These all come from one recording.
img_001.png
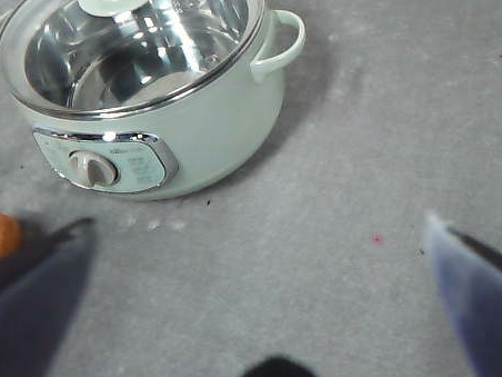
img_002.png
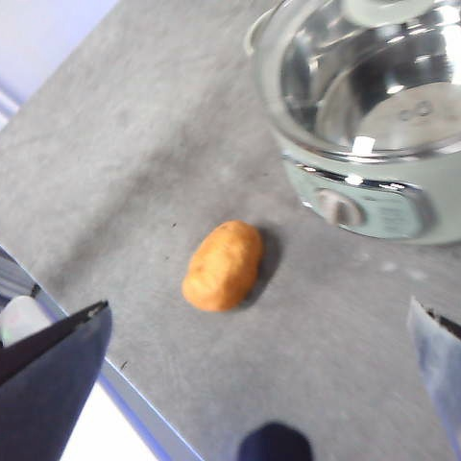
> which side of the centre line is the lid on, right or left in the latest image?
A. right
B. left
A
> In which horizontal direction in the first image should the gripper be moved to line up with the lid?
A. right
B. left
B
